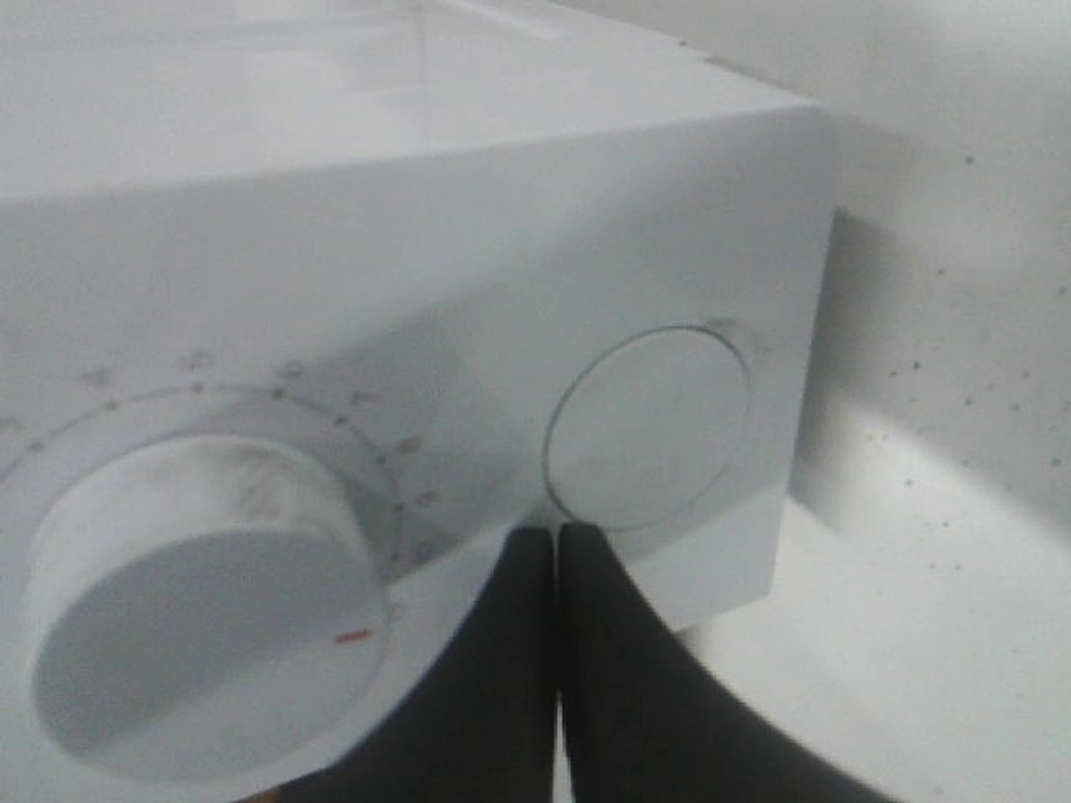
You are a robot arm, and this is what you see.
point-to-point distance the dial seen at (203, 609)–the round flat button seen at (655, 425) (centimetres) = 6.5
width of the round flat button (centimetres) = 3.4
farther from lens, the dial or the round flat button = round flat button
